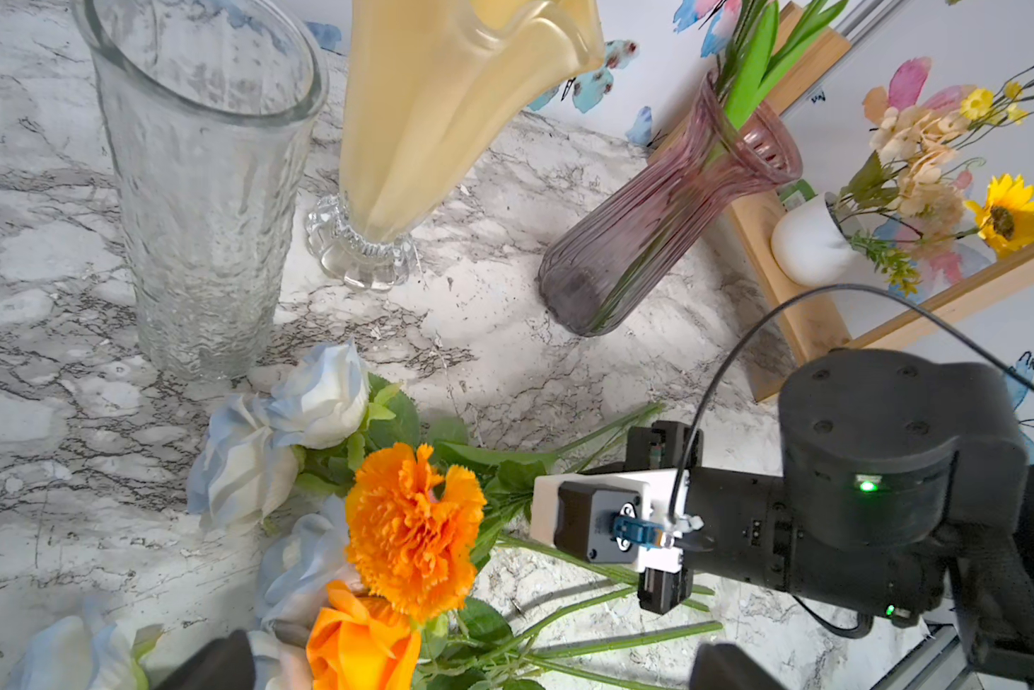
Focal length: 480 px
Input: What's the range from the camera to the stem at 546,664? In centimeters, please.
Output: Roughly 33.2 cm.
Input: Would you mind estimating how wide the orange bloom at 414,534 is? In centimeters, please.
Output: 5.2 cm wide.
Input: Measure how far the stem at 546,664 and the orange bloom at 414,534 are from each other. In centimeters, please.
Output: The distance is about 20.7 cm.
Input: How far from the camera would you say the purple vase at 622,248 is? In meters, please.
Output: 0.393 m from the camera.
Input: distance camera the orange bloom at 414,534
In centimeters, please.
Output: It's 18.5 cm away.
